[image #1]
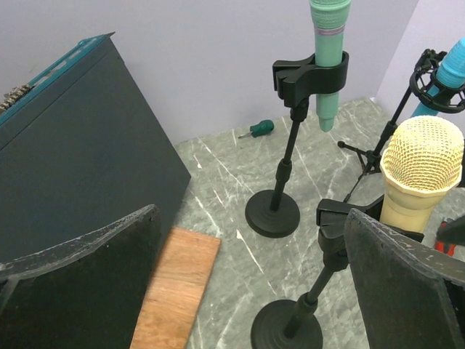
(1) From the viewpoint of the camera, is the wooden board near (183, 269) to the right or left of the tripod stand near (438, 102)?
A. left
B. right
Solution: A
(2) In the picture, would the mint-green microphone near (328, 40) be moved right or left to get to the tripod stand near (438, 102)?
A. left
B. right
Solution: B
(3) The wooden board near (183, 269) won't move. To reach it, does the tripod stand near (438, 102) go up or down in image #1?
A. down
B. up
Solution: A
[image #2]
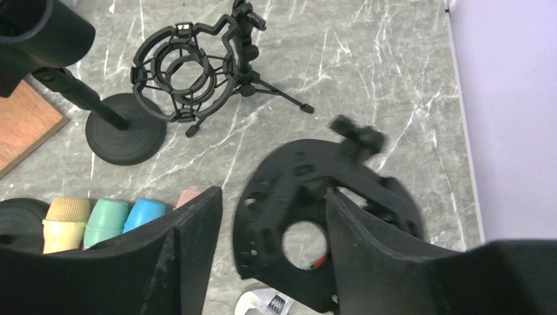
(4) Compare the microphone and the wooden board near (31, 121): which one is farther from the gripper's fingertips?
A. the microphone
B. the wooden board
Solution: B
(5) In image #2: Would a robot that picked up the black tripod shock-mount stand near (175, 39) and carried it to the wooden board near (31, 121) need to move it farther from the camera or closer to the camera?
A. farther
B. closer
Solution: A
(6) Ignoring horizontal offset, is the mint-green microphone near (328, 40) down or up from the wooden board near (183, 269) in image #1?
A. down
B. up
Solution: B
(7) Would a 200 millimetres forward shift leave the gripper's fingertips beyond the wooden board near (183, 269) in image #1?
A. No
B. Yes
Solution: B
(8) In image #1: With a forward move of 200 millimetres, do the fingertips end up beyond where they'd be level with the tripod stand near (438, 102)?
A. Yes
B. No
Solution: B
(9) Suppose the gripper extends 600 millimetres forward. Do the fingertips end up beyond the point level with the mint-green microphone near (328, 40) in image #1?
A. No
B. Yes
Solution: B
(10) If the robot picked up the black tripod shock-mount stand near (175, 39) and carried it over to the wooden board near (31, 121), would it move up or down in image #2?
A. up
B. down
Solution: B
